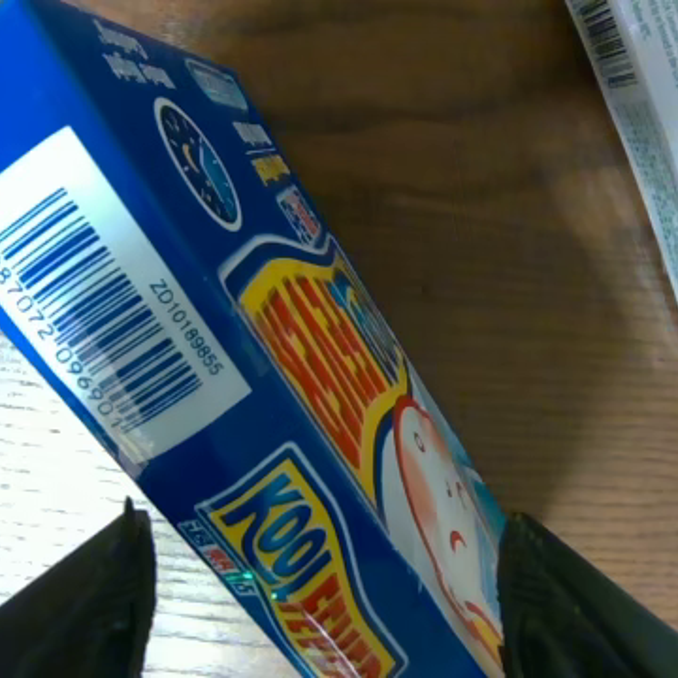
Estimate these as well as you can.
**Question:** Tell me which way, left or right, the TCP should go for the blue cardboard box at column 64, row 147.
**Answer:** Left

